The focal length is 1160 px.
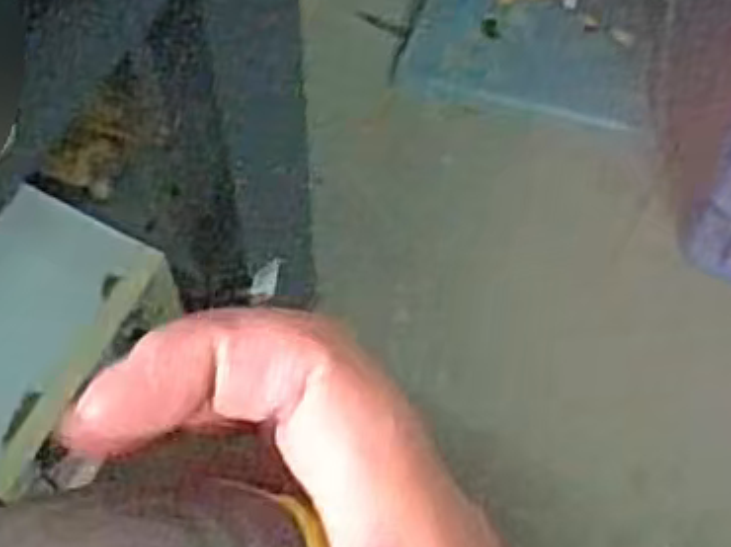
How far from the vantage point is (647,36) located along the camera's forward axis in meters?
1.29

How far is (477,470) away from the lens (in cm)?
115.0

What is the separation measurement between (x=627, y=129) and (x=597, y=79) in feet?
0.25

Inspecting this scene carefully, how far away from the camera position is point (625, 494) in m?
1.11

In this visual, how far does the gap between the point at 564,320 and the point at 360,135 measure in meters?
0.30

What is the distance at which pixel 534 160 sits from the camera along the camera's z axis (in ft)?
4.04

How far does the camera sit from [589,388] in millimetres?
1133

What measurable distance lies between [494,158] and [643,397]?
0.30 metres

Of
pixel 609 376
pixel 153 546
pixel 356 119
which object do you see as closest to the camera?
pixel 153 546

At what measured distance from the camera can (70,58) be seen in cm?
96.6

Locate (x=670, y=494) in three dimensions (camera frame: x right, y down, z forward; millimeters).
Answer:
(285, 207, 1095)

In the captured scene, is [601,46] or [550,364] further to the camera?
[601,46]

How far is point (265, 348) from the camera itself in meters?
0.18

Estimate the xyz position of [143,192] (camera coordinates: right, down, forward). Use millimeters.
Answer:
(-198, -72, 1022)

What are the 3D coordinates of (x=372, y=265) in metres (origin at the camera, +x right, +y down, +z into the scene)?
(0.007, -0.008, 1.216)

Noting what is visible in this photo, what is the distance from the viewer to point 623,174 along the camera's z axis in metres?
1.21

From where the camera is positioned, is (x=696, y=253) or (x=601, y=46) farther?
(x=601, y=46)

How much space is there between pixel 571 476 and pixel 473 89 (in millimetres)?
428

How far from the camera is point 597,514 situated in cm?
111.7

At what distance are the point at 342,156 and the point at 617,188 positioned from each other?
290mm

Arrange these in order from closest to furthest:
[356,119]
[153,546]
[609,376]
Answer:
[153,546] → [609,376] → [356,119]

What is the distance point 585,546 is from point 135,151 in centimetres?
56.6

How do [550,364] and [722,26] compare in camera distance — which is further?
[722,26]
